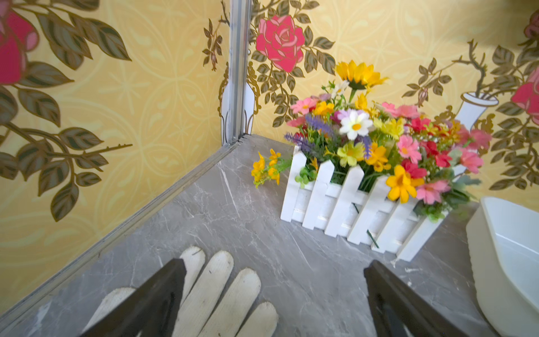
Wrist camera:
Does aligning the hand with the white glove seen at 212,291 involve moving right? No
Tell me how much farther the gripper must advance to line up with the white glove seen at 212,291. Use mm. 61 mm more.
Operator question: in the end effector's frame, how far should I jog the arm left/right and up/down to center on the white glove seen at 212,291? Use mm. It's 62 mm left and 119 mm down.
